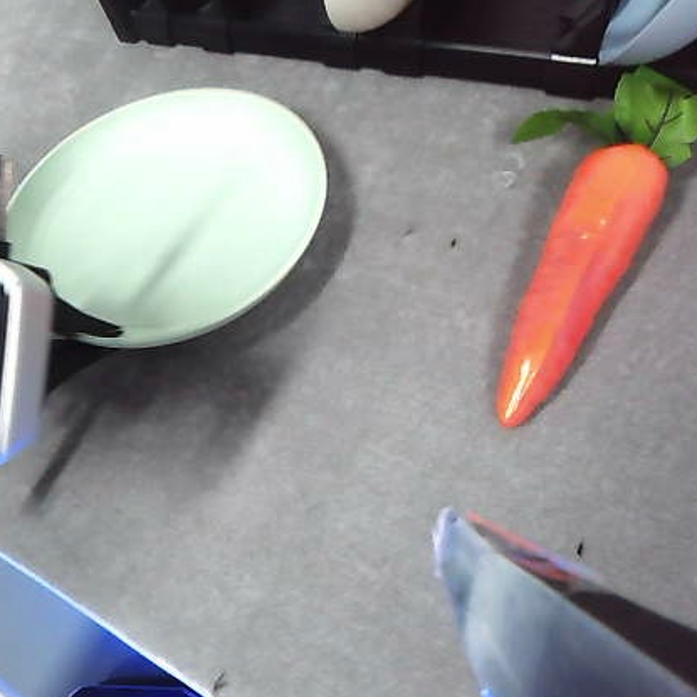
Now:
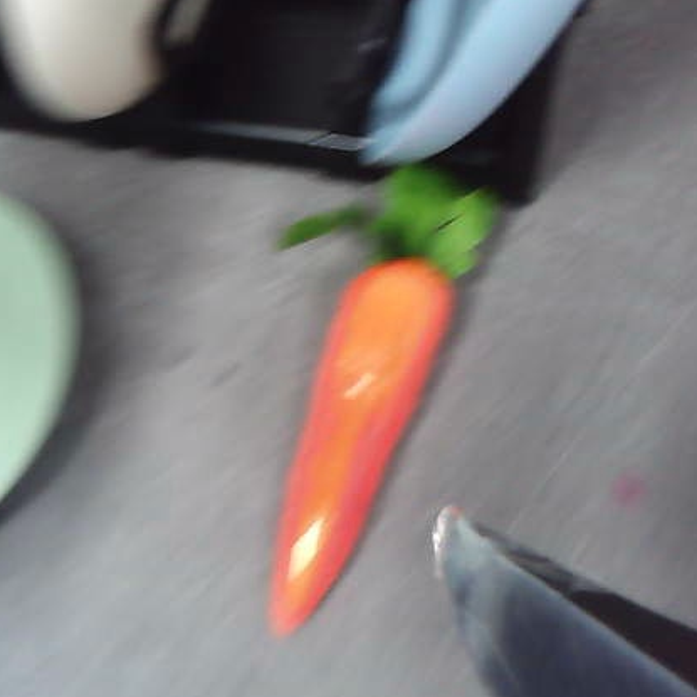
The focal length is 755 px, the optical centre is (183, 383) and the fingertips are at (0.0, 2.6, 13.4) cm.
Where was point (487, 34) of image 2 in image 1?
out of view
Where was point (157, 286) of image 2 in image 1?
[393, 173]
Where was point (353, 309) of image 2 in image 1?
[581, 181]
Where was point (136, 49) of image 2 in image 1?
out of view
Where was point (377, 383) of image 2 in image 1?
[599, 243]
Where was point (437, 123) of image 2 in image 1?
[666, 29]
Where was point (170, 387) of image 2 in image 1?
[401, 252]
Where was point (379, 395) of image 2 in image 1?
[600, 253]
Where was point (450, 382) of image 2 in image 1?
[660, 256]
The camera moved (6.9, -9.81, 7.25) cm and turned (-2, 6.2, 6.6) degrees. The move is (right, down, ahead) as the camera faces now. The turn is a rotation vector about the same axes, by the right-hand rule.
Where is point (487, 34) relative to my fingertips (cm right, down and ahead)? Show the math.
Match in image 1: out of view, so can't triangulate
Depth ≈ 22.4 cm
Right of the camera = (x − centre x) × depth / focal length = (487 − 183) × 22.4 / 755 = 9.0 cm
Down from the camera = (y − centre y) × depth / focal length = (34 − 383) × 22.4 / 755 = -10.4 cm
Offset = (right, down, depth) − fingertips = (9.0, -10.4, 22.4) − (0.0, 2.6, 13.4) = (9.0, -13.0, 9.0) cm
Would the fingertips close on that exact spot? no
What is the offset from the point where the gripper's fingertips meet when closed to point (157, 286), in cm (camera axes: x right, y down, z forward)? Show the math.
Match in image 1: (393, 173)
Lens distortion: small
Without the rotation = (393, 173) rotated by (2, -6.2, -6.6) degrees = (283, 131)
Disparity in y = 131 − 286 = -155 px
Pixels from centre = 131 − 383 = -252 px
Depth = (focal length × move down − pixels from centre × move ahead) / disparity = (755 × (-9.81) − (-252) × 7.25) / (-155) = (-7406.55 − (-1827)) / (-155) = -5579.55 / (-155) = 36.0 cm
Right of the camera = (x − centre x) × depth / focal length = (157 − 183) × 36.0 / 755 = -1.2 cm
Down from the camera = (y − centre y) × depth / focal length = (286 − 383) × 36.0 / 755 = -4.6 cm
Offset = (right, down, depth) − fingertips = (-1.2, -4.6, 36.0) − (0.0, 2.6, 13.4) = (-1.2, -7.2, 22.6) cm
Would the fingertips close on that exact spot? no
